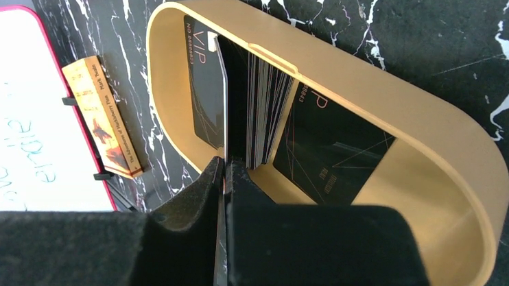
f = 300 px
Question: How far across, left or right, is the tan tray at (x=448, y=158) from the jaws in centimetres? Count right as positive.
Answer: 6.6

